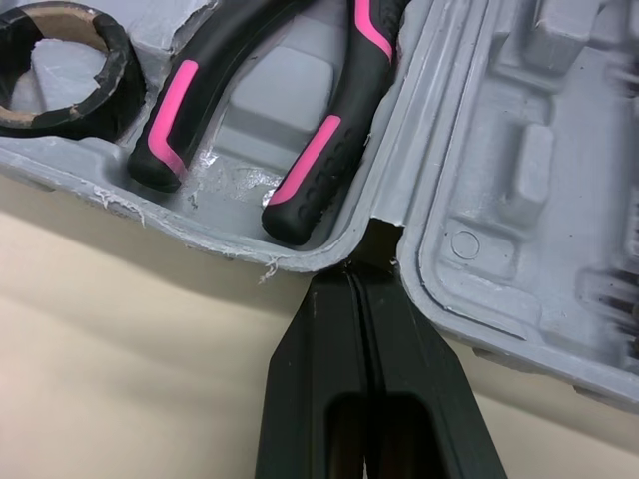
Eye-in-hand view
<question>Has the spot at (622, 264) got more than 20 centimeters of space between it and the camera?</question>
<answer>No.</answer>
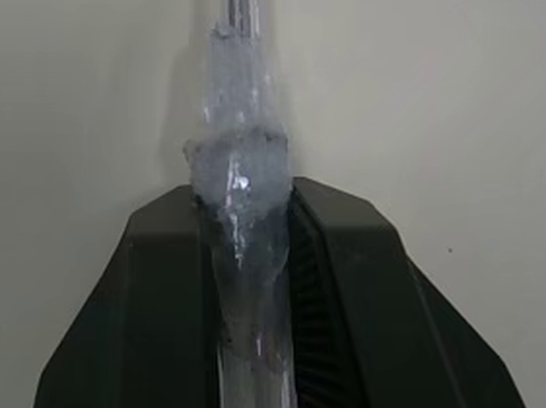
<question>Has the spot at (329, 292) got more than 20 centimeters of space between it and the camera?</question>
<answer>No.</answer>
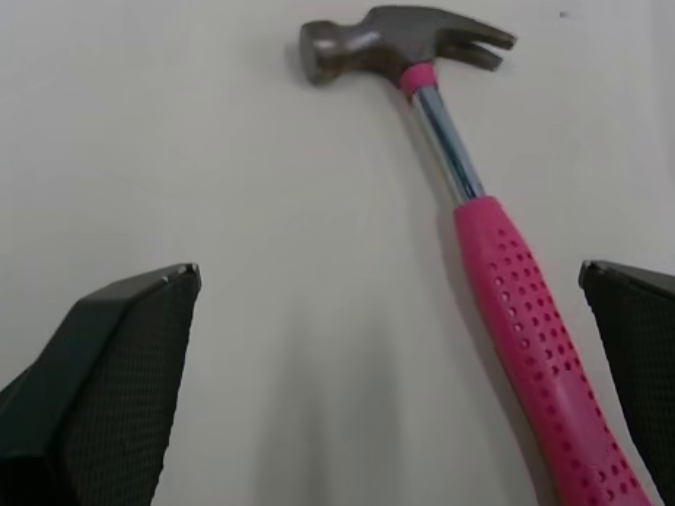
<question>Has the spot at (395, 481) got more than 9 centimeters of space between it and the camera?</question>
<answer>Yes.</answer>
